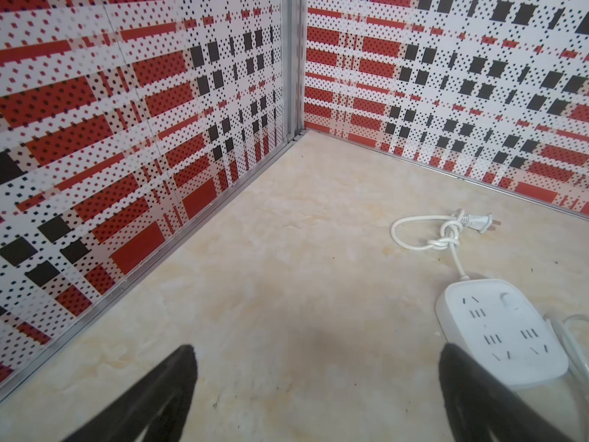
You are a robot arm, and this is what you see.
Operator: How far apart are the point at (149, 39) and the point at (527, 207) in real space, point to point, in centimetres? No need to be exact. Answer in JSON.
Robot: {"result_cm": 60}
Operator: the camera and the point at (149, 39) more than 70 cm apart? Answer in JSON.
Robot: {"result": false}
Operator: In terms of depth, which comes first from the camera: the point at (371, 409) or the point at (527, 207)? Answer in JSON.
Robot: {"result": "point at (371, 409)"}
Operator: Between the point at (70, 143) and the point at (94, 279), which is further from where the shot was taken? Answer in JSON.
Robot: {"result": "point at (94, 279)"}
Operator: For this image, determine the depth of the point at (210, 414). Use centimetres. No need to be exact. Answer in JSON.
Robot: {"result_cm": 22}
